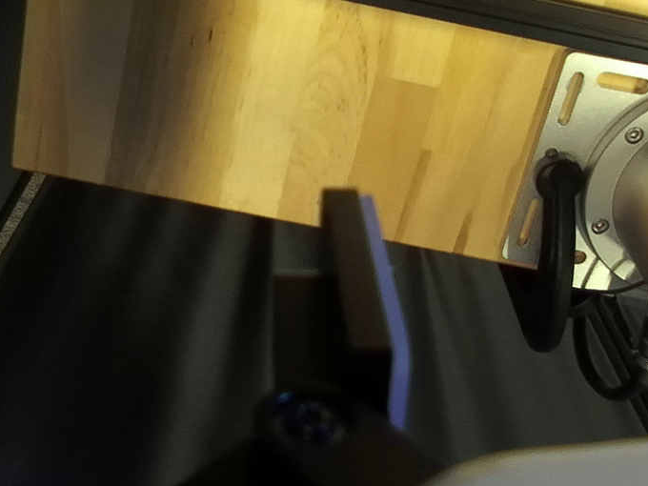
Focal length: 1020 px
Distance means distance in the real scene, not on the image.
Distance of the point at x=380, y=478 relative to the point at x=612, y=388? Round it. 58 centimetres
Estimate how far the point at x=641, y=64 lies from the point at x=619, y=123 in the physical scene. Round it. 3 centimetres
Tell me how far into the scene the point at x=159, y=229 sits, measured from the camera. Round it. 104 centimetres
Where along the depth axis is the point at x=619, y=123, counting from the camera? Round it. 56 centimetres
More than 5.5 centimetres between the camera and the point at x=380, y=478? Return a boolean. True
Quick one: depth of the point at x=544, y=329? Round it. 58 centimetres
